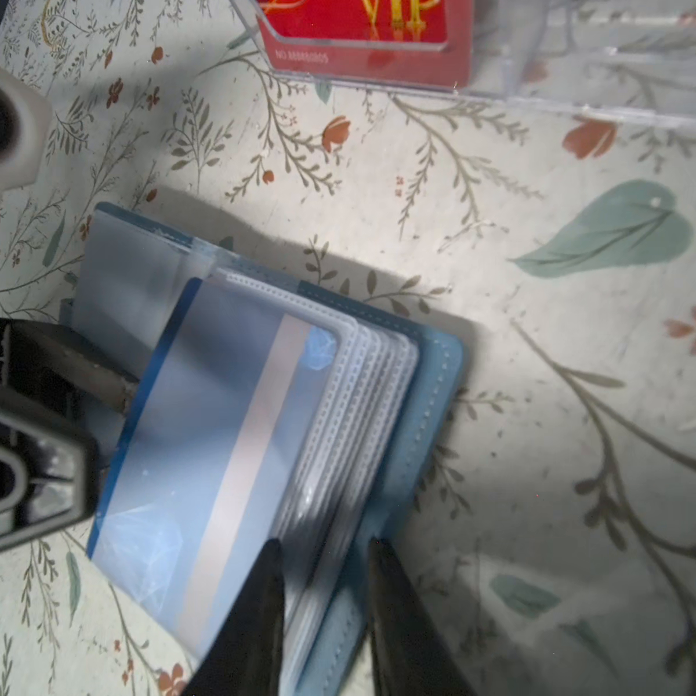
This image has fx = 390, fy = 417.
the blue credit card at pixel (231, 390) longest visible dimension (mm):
85
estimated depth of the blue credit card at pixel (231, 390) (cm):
10.2
